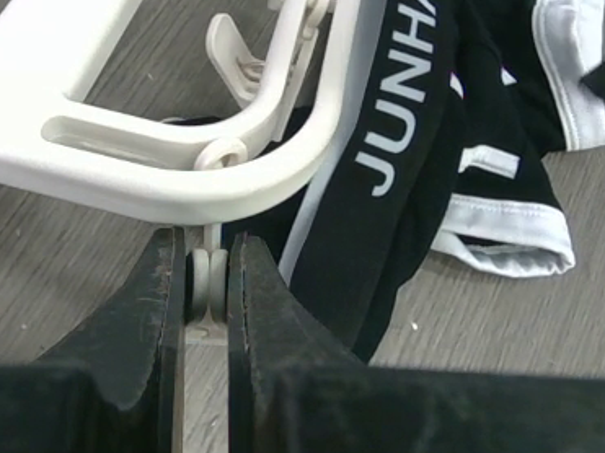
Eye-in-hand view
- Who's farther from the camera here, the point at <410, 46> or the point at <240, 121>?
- That would be the point at <410, 46>.
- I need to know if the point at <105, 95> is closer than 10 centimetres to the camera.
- No
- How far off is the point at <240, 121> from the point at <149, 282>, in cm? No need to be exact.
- I'd say 4 centimetres.
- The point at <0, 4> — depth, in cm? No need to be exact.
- Around 25 centimetres.
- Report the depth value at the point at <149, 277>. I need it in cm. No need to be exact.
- Depth: 11 centimetres.
